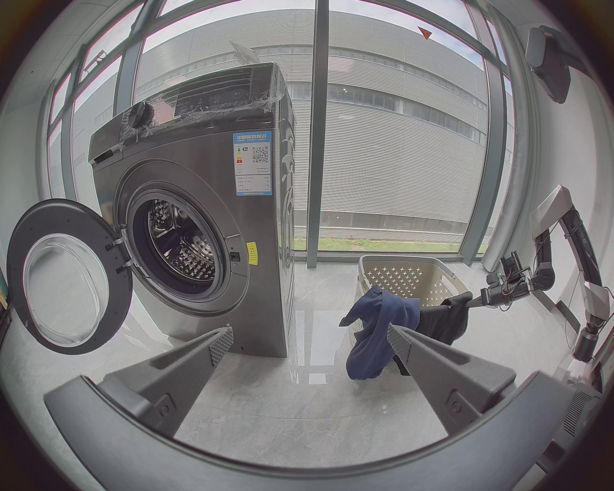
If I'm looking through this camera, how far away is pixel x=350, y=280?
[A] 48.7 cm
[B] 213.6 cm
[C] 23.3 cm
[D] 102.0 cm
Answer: [D]
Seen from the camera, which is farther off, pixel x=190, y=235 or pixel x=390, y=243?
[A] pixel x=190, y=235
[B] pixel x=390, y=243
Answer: [B]
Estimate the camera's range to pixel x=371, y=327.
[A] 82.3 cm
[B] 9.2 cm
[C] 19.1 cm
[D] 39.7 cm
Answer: [D]
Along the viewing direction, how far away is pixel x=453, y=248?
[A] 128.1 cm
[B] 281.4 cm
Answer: [A]
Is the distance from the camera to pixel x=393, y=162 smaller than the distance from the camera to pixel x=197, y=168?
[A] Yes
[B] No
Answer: [B]
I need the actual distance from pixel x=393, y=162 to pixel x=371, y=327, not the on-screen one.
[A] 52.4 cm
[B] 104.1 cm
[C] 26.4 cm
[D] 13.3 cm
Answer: [B]
